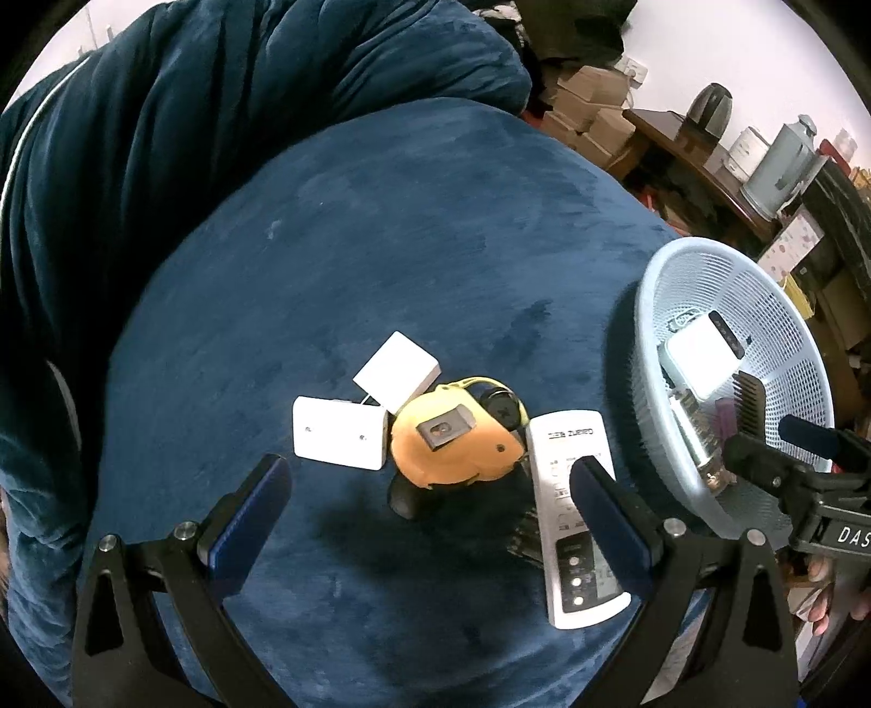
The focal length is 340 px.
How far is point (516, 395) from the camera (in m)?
0.229
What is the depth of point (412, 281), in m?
0.270
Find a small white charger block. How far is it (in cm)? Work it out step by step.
Pixel: (400, 370)
Edge pixels: (375, 400), (421, 348)
Apparent span = √((421 − 375)² + (400 − 348)²) = 69 px
Physical span ≈ 4.5 cm
Distance from the camera = focal length × physical span / apparent span = 340 × 4.5 / 69 = 22.2 cm
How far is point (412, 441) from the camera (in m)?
0.191
